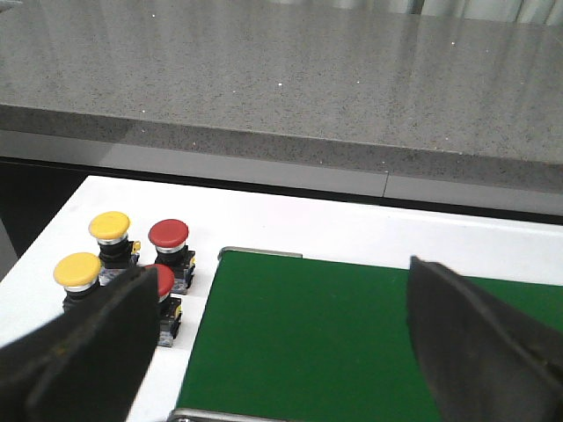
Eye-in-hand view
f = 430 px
Estimate the camera-relative 3D coordinates of the red button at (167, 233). Units: mm. Axes: x right, y down, z forward.
(-111, 40, 416)
